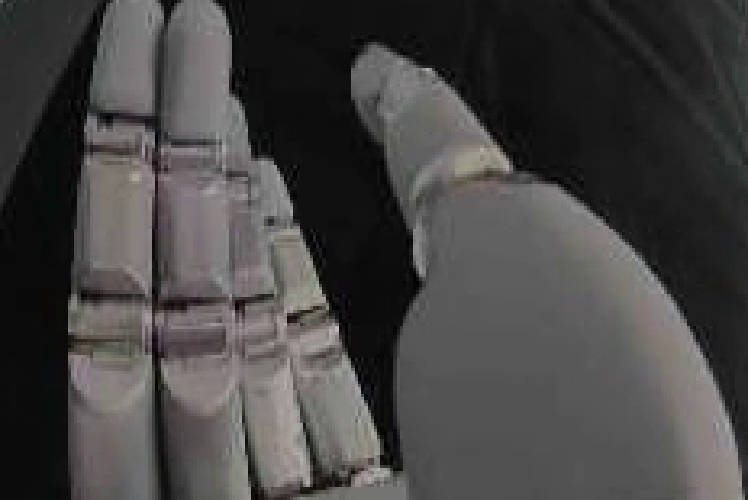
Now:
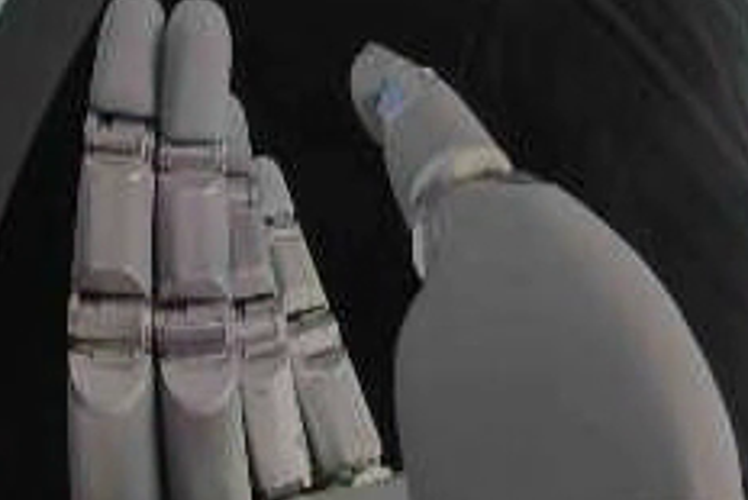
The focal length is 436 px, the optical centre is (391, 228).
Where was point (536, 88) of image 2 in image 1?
[533, 88]
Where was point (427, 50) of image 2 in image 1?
[426, 49]
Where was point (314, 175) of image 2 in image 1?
[314, 175]
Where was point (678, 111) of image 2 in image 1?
[676, 110]
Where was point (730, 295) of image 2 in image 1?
[728, 293]
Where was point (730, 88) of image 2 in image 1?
[727, 87]
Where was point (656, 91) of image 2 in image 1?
[653, 91]
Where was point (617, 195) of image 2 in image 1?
[615, 194]
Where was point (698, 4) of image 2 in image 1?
[695, 3]
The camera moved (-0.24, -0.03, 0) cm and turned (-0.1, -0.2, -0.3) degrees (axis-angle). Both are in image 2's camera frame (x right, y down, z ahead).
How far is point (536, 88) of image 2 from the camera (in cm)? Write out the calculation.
In image 1: (533, 88)
Lens distortion: too large to triangulate
Depth: about 90.6 cm
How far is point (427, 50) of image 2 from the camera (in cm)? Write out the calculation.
In image 1: (426, 49)
Lens distortion: too large to triangulate
Depth: about 80.9 cm
